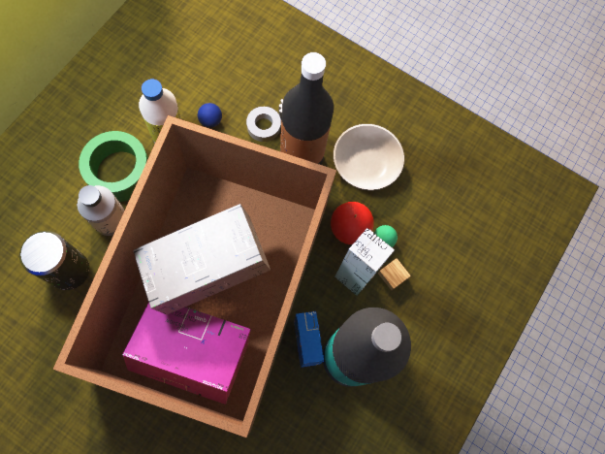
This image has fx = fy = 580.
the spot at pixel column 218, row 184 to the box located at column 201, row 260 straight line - 219 mm
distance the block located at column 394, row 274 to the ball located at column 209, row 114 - 412 mm
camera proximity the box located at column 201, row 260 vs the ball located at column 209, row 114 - The box
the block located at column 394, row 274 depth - 955 mm
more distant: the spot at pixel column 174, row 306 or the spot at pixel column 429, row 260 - The spot at pixel column 429, row 260
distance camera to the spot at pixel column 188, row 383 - 842 mm
